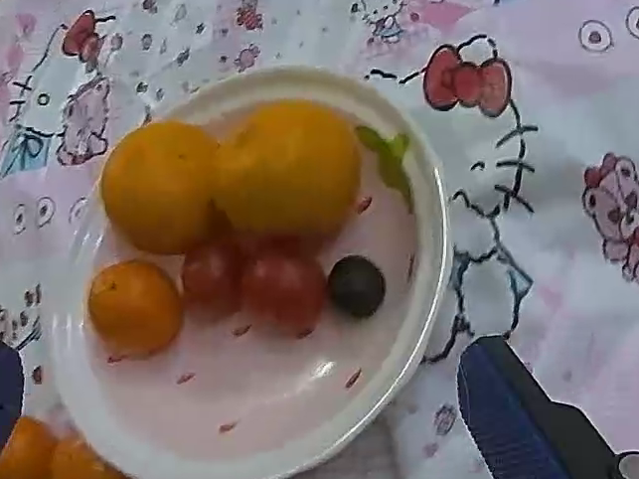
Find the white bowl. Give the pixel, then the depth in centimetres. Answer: <422, 295>, 21 centimetres
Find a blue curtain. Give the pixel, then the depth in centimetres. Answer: I can't spot any blue curtain.
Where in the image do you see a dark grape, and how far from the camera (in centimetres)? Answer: <356, 287>, 23 centimetres
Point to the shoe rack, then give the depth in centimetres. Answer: I can't tell, because I don't see any shoe rack.
